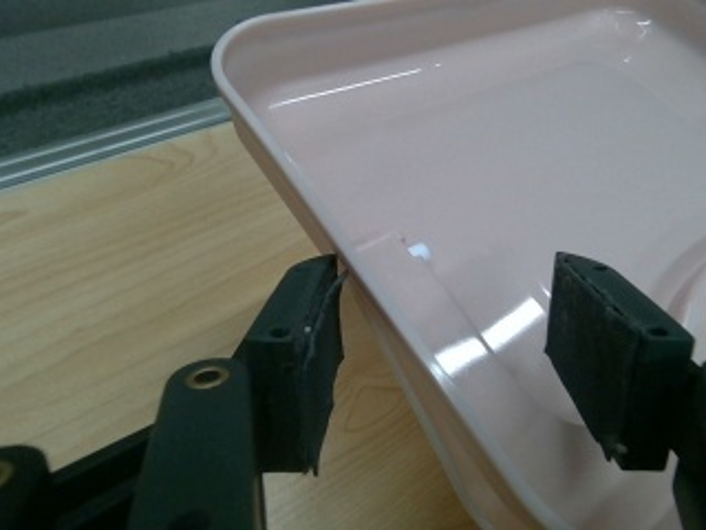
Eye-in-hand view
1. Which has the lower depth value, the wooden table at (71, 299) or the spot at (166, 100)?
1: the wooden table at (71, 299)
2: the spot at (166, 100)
1
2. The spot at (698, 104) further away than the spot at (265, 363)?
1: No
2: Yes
2
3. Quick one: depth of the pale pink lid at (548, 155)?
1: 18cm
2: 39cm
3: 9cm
1
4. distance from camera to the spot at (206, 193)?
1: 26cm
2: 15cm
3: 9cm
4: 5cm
1
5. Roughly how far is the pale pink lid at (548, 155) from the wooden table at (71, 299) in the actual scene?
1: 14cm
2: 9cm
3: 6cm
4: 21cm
4
